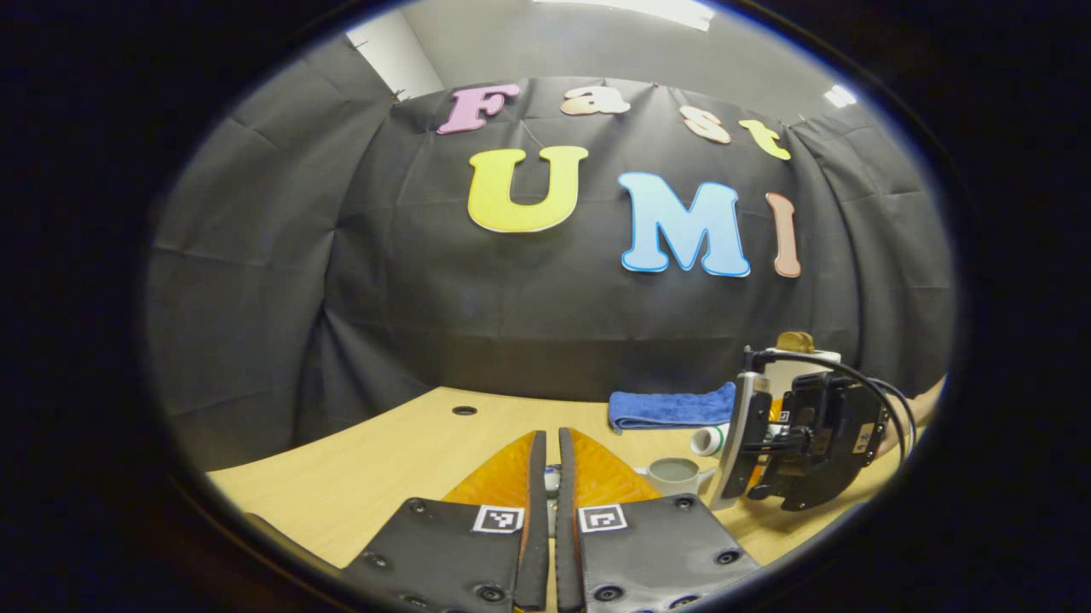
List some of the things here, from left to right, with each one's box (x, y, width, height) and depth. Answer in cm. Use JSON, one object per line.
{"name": "yellow letter U", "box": [468, 146, 120, 86], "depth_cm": 67.7}
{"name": "blue towel", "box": [608, 381, 128, 53], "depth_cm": 55.4}
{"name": "blue letter M", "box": [618, 172, 132, 105], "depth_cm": 64.7}
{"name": "white cup", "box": [635, 457, 82, 39], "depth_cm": 24.8}

